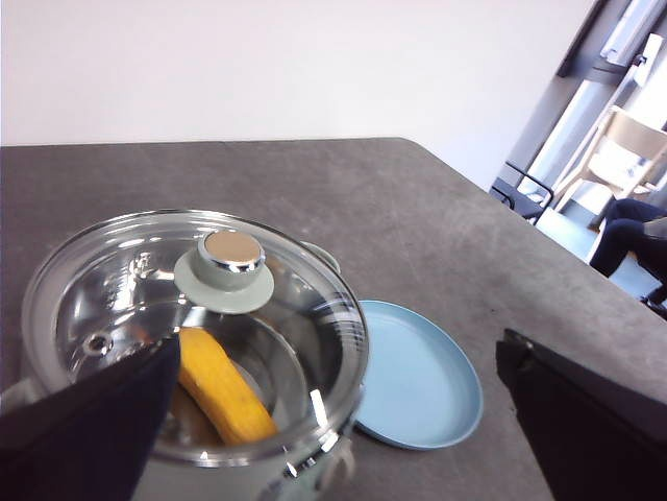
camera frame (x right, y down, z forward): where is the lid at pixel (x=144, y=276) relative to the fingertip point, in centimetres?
(-16.3, -0.6, 26.0)

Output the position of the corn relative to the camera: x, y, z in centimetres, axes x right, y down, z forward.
(-6.8, 11.5, 33.3)

